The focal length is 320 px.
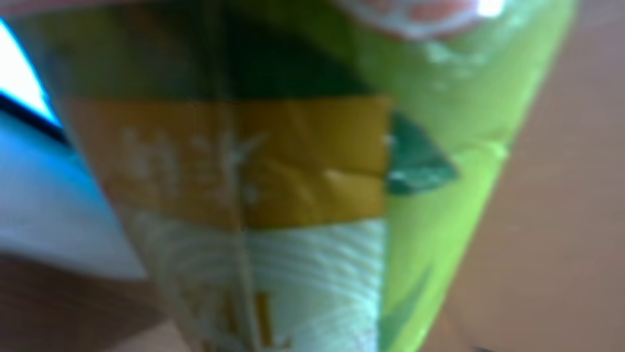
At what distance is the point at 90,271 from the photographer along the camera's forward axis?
0.430ft

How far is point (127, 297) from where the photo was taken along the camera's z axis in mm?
142

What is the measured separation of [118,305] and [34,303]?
3.0 centimetres

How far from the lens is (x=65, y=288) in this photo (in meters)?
0.12

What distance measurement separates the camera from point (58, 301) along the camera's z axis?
122 millimetres

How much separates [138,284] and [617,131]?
0.27 metres

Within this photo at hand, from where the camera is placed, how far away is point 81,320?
12.8 centimetres

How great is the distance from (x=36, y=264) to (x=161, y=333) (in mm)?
64

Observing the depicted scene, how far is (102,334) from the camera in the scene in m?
0.13

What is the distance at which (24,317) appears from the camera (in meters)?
0.12

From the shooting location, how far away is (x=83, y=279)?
12.9 cm

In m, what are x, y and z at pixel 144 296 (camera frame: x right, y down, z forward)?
(-0.077, 0.057, 0.147)

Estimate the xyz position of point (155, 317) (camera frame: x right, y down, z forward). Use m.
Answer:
(-0.074, 0.068, 0.151)

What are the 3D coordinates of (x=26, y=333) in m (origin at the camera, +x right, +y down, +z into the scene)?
(-0.103, 0.058, 0.115)

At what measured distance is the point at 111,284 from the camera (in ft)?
0.45
